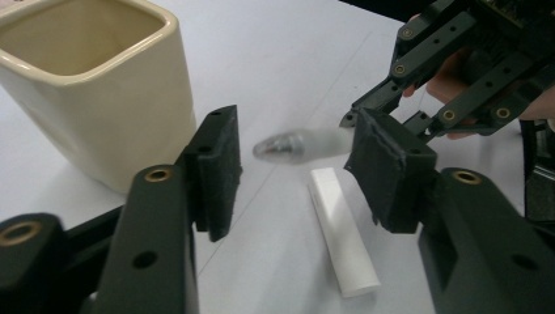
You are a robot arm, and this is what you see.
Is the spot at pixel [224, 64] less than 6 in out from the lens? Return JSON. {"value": false}
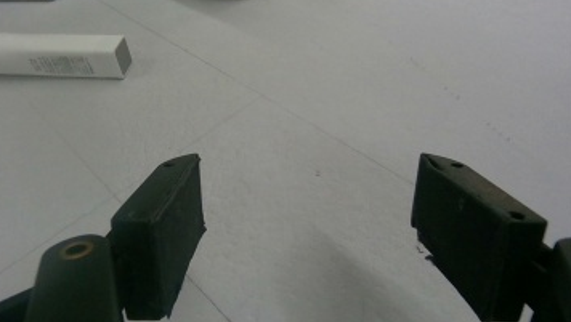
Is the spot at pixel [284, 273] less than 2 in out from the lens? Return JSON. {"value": false}
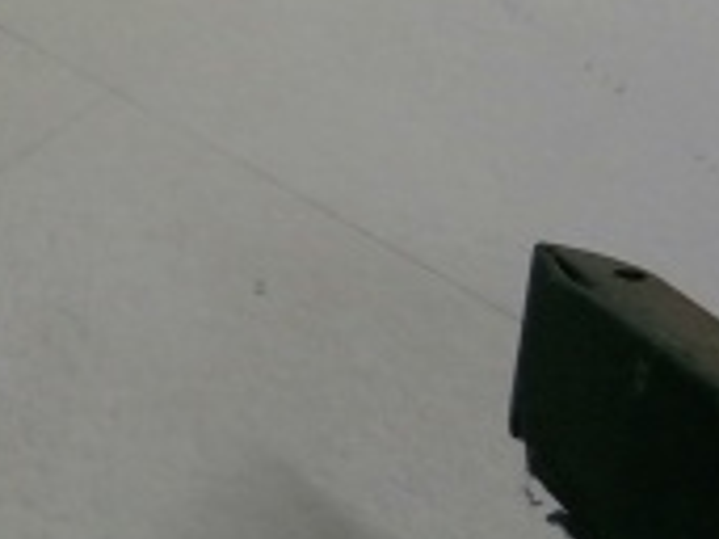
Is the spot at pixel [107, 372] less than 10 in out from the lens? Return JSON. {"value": true}
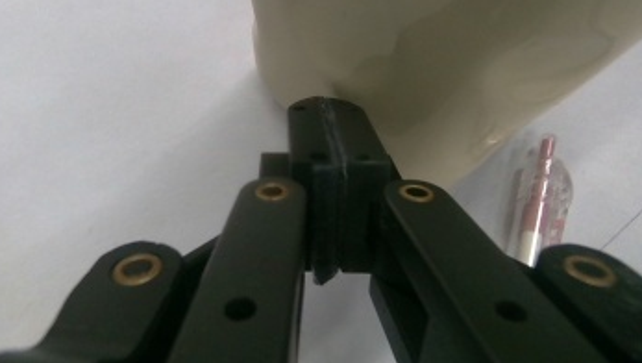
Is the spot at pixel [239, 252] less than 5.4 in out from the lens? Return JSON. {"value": true}
